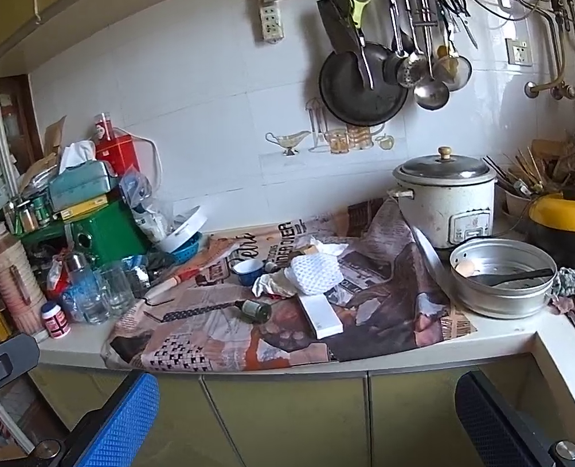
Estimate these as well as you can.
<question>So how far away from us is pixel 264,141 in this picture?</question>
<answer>99.7 centimetres</answer>
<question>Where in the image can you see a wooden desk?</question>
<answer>No wooden desk in this image</answer>
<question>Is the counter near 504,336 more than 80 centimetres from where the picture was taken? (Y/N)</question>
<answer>N</answer>
